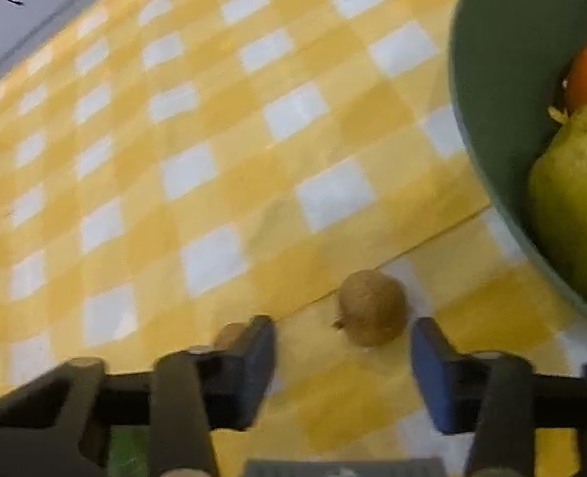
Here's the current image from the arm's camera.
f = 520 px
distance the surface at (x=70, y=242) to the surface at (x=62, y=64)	0.185 meters
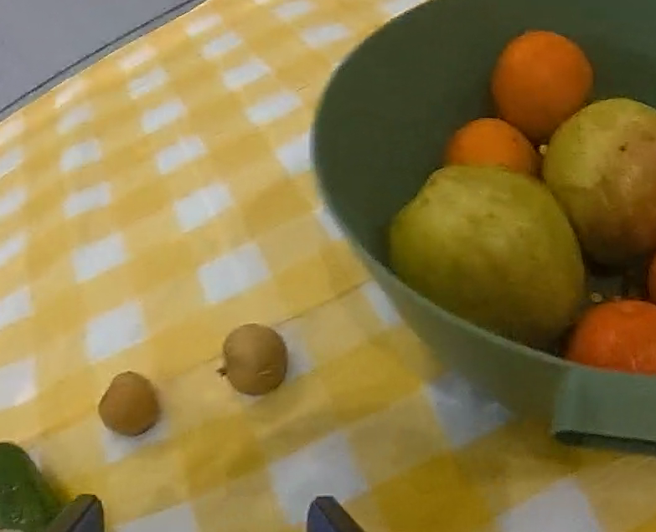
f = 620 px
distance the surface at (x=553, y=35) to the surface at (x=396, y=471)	0.178 meters
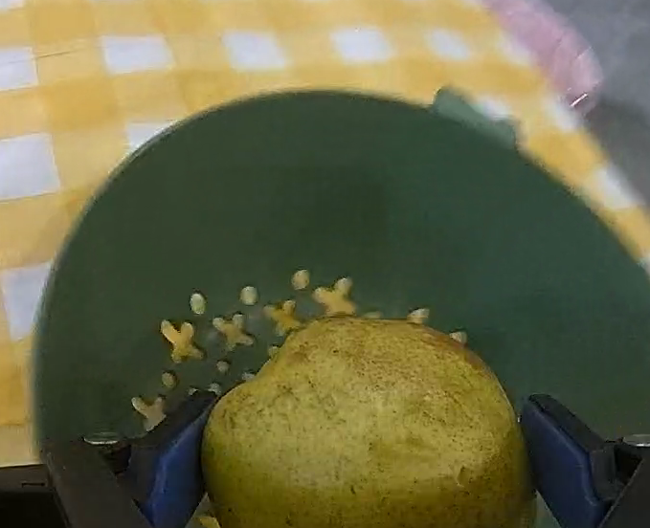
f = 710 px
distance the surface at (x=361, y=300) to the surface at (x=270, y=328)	0.035 meters
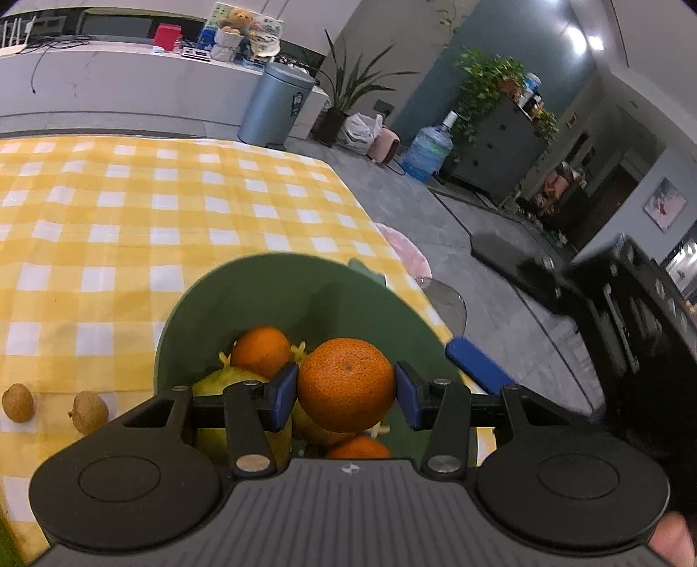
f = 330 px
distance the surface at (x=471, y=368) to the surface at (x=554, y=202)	5.123 meters
